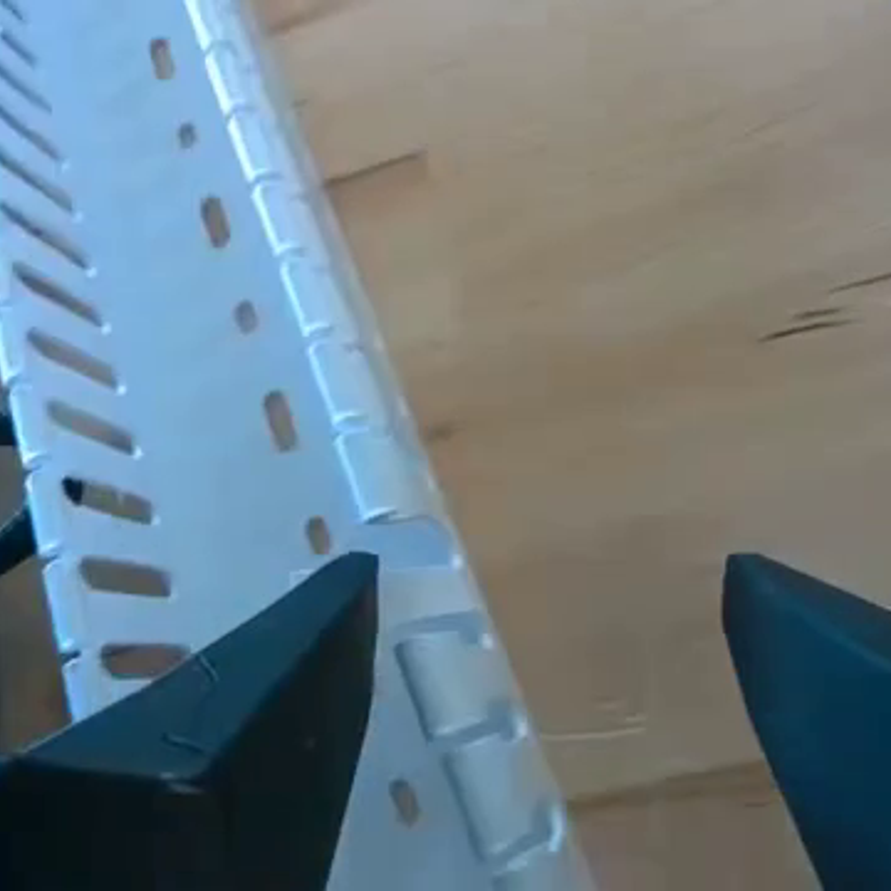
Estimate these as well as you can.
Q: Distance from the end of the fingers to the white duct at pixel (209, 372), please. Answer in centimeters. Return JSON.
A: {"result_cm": 9.3}
